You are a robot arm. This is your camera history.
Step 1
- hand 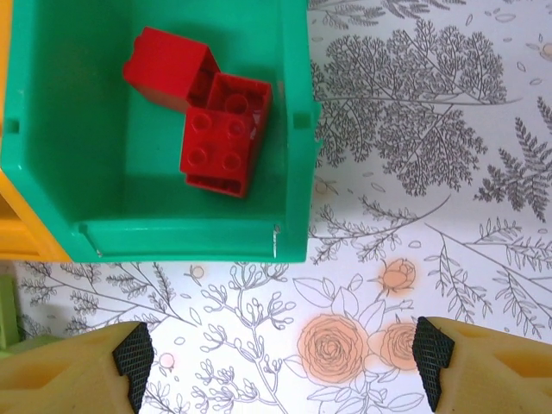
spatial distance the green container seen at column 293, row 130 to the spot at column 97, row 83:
12.2 cm
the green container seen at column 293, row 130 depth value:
12.5 cm
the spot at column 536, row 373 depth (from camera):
7.0 cm
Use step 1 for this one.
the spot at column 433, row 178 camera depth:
19.6 cm
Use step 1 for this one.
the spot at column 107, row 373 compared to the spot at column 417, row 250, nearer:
the spot at column 107, row 373
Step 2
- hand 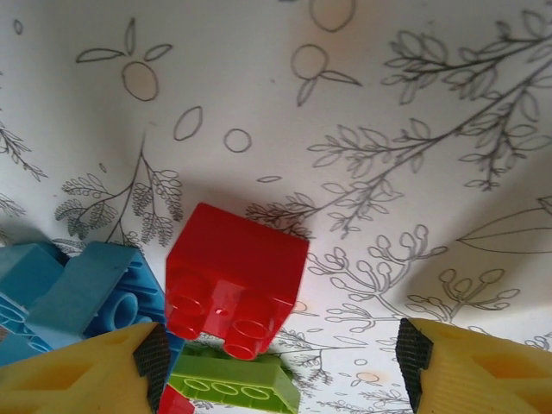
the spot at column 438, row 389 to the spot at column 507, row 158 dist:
5.0 cm
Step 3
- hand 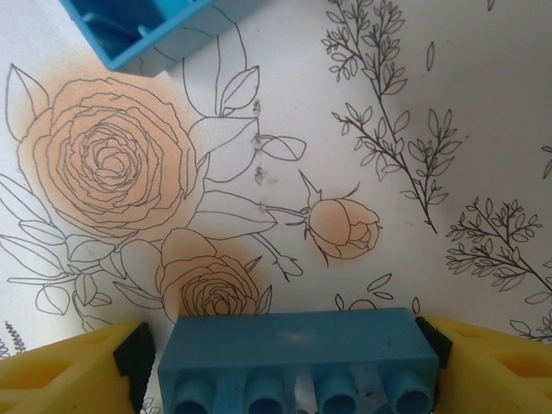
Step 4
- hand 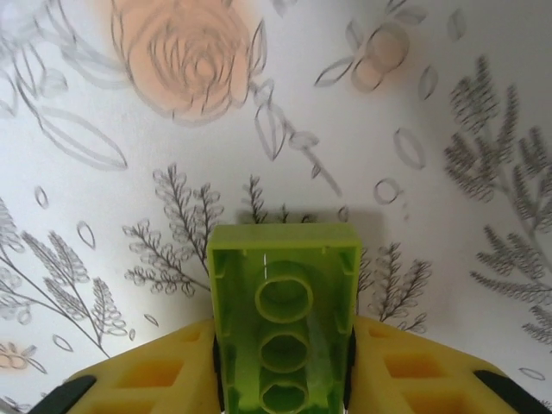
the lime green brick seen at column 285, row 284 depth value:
7.9 cm
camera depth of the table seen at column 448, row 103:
7.5 cm
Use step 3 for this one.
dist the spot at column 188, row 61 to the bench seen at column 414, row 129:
5.3 cm
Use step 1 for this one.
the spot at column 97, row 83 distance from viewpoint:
17.9 cm
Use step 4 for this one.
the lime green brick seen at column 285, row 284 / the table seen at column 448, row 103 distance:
5.5 cm
